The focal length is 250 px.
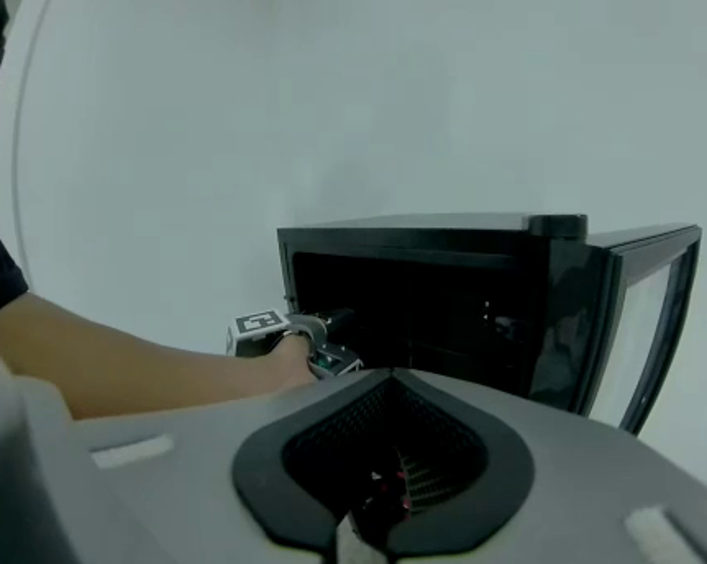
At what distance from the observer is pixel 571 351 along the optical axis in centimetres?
12.4

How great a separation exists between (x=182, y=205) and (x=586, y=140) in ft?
3.697

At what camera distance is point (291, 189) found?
3.097 ft

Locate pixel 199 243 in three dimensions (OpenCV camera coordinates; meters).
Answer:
(-0.544, -0.124, 0.818)

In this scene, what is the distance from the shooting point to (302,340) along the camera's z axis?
29.3 cm

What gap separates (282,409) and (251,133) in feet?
3.449

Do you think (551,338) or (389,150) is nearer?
(551,338)

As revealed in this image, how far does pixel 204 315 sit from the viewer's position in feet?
2.851

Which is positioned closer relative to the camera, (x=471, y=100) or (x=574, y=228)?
(x=574, y=228)

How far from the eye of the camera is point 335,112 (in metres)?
0.714

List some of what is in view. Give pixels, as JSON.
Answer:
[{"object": "fridge", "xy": [432, 295]}]

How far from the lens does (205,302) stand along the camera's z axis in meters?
0.865

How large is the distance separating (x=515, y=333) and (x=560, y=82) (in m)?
0.524

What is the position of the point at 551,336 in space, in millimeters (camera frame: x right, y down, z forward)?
(135, 42, 138)

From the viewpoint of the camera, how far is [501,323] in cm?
23.6

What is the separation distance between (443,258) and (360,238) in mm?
102

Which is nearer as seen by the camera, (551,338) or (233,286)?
(551,338)

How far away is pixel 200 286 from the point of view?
2.776ft
